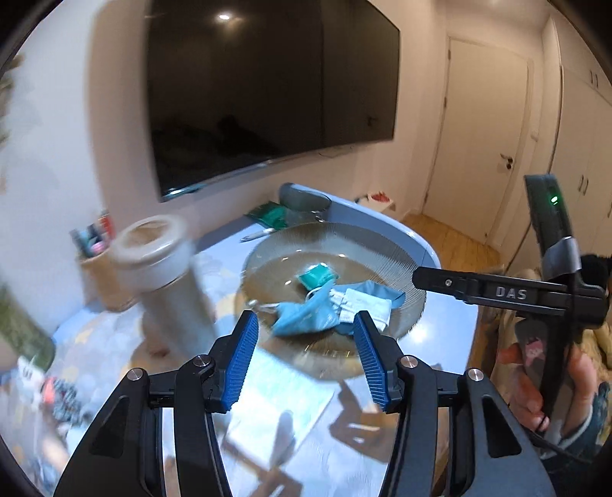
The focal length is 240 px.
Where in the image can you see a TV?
(268, 92)

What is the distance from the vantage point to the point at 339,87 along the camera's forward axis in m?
0.496

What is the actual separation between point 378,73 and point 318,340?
820 millimetres

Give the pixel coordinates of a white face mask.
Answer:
(367, 306)

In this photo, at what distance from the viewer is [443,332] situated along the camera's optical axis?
32.0cm

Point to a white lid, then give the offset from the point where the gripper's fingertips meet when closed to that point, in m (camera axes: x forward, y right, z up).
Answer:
[168,279], offset (0.027, -0.102, 0.016)

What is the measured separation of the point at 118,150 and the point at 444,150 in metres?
2.469

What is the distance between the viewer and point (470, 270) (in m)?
1.643

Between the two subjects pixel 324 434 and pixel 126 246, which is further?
pixel 324 434

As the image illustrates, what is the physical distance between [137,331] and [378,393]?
0.367 meters

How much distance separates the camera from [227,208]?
540 millimetres

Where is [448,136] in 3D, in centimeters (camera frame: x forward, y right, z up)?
(174.9, 139.8, 114.7)

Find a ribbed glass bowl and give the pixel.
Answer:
(383, 245)

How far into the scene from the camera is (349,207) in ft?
1.608

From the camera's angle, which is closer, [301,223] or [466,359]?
[466,359]

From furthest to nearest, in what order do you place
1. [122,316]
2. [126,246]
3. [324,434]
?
[122,316], [324,434], [126,246]

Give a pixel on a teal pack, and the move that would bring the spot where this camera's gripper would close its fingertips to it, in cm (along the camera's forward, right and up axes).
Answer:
[268, 216], offset (43.7, -8.6, 12.9)

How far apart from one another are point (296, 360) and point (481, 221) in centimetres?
250.7

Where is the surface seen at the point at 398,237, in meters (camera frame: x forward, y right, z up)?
(0.446, 0.192, 0.035)

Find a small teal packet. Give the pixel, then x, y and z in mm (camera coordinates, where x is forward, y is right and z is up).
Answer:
[316, 276], at (384, 21, -35)

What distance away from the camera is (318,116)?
0.492 meters

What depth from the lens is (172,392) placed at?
6.2cm

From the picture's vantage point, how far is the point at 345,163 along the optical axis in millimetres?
871
